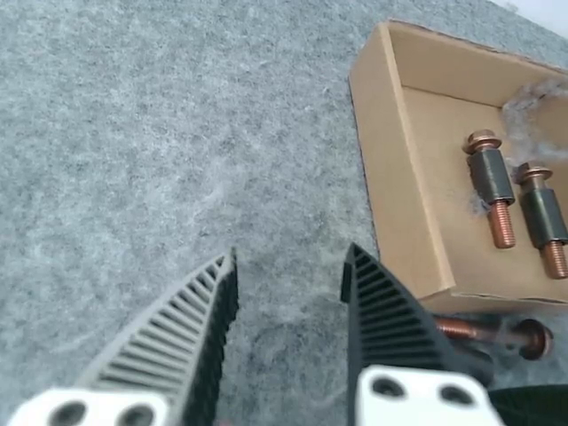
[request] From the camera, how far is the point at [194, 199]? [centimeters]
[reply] 19.2 cm
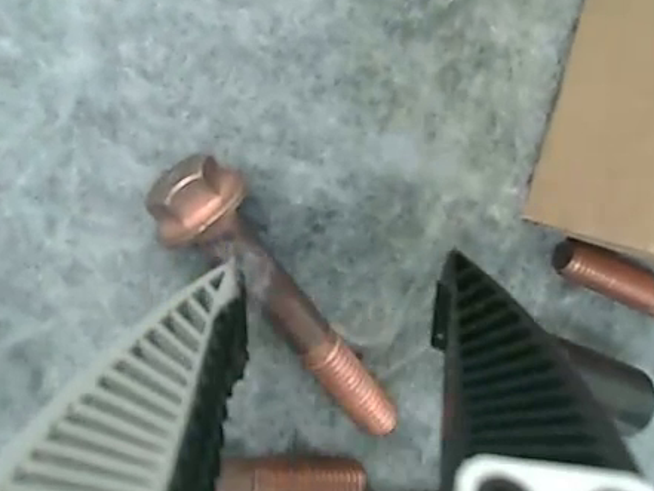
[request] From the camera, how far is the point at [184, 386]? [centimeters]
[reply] 9.6 cm
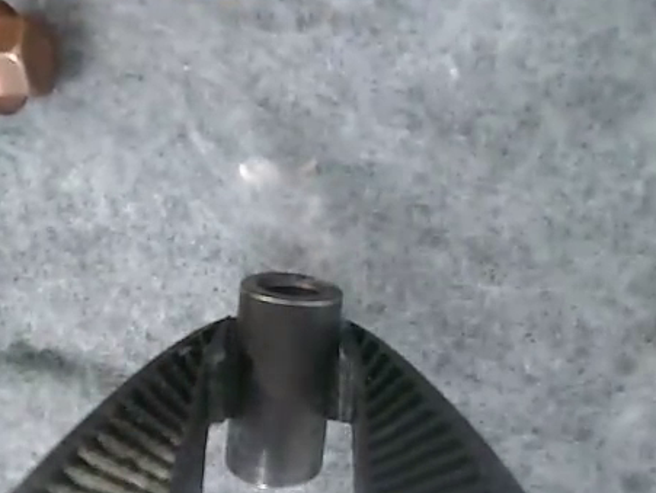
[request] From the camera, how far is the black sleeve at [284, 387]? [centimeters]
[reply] 11.4 cm
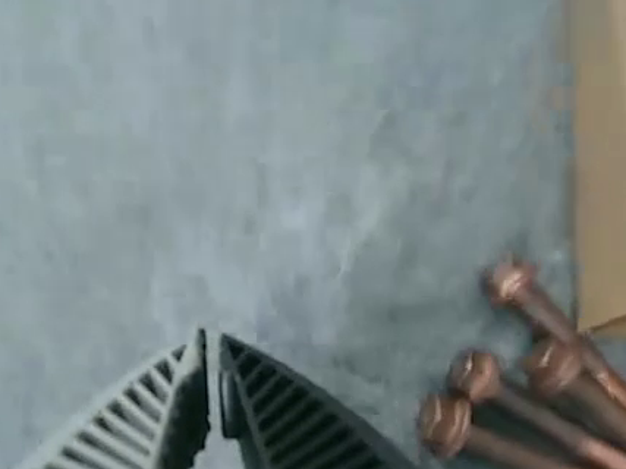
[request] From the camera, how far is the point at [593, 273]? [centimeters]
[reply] 22.8 cm
